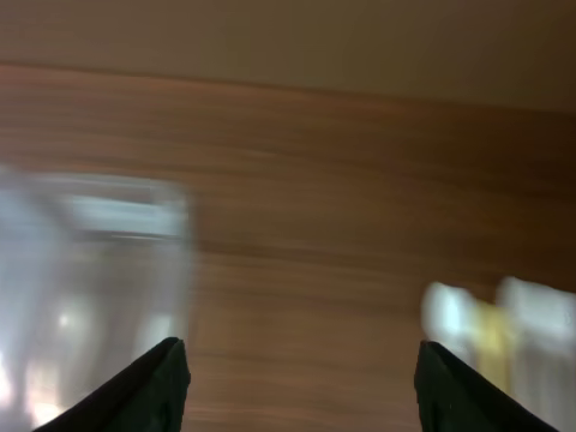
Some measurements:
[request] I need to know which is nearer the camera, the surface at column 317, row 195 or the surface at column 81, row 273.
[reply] Going with the surface at column 81, row 273.
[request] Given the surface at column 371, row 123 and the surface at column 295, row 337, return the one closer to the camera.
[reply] The closer one is the surface at column 295, row 337.
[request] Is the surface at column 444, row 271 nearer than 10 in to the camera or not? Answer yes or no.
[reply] no
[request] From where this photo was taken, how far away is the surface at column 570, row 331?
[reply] About 15.2 in.
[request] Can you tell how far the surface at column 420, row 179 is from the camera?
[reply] Its depth is about 17.9 in.
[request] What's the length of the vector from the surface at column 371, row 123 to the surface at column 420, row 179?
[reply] Approximately 3.8 in.
